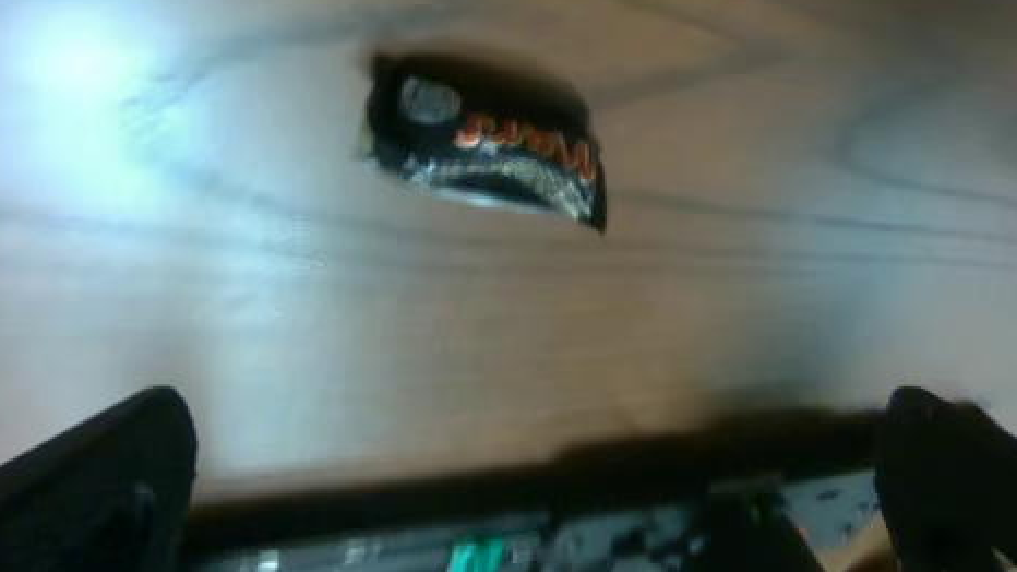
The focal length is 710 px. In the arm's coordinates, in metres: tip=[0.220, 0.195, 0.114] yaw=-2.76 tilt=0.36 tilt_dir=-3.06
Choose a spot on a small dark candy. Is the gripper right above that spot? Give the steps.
Small dark candy: at (481, 129)
Where the gripper would land: (391, 118)
Offset right in the image ≈ 0.023 m
Offset up in the image ≈ -0.007 m
Image right, in the arm's axes = (cos(yaw), sin(yaw)) = (cos(-2.76), sin(-2.76)) = (-0.928, -0.372)
Image up, in the arm's axes = (-sin(yaw), cos(yaw)) = (0.372, -0.928)
Move = offset right × image right + offset up × image up = 0.023 × (-0.928, -0.372) + (-0.007) × (0.372, -0.928) = (-0.024, -0.002) m
Goal = tip + move = (0.220, 0.195) + (-0.024, -0.002) = (0.196, 0.193) m
Distance to move = √((-0.024)² + (-0.002)²) = 0.024 m
Lined up (within 0.02 m)? 0.024 ≥ 0.02, so no
